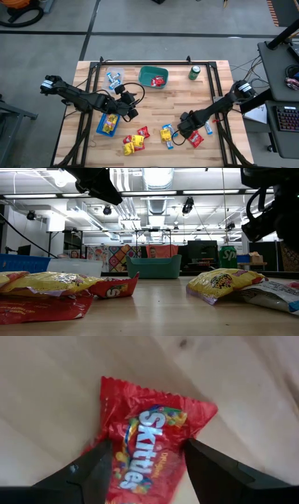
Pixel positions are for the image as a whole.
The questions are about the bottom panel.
Q: How far does the camera sit from the red packet near 147,453 (cm)? No need to be exact.
A: As far as I can tell, the red packet near 147,453 is 11 cm from the camera.
